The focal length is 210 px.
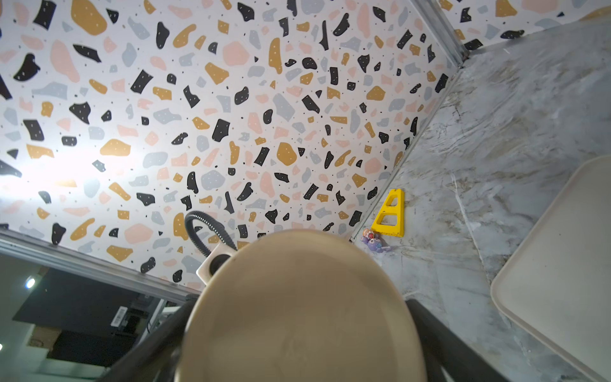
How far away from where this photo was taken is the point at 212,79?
0.531m

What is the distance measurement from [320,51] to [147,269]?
2.403ft

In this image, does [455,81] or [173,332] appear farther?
[455,81]

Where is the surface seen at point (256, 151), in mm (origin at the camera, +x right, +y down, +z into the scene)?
(-127, -99, 602)

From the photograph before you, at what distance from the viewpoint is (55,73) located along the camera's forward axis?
0.445 meters

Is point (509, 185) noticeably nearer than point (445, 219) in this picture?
Yes

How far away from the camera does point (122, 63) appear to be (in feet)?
1.556

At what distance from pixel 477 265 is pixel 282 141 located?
508 millimetres

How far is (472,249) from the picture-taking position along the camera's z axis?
403 mm

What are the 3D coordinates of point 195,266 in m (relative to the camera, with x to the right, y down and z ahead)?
(-0.311, 0.213, 0.631)

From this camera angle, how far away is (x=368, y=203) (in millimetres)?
751

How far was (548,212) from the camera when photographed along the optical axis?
13.09 inches

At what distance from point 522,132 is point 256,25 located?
0.622 meters

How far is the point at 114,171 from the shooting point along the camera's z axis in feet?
1.693

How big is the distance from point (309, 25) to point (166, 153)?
0.480m

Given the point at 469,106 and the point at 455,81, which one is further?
the point at 455,81

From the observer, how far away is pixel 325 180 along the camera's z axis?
26.99 inches
